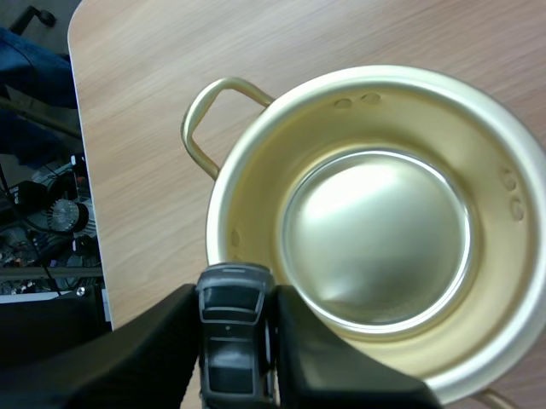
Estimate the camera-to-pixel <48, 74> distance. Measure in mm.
around 1090 mm
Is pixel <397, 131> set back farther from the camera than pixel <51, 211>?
no
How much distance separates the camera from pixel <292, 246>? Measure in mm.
around 234 mm
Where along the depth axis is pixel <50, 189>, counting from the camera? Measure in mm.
around 1054 mm
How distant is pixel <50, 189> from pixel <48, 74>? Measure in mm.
around 389 mm
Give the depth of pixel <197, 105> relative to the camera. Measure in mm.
around 172 mm
